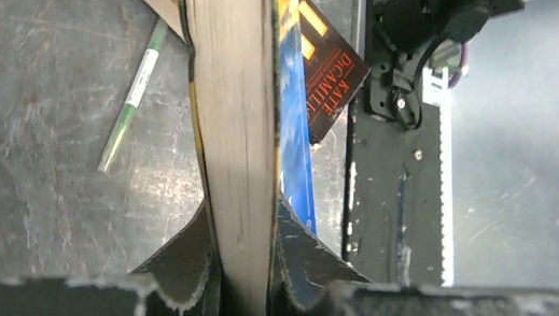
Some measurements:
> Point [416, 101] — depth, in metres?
About 0.480 m.
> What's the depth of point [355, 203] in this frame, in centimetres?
Close to 43.1 cm.
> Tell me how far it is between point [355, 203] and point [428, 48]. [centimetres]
I get 16.5 cm.
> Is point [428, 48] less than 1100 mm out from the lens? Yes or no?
Yes
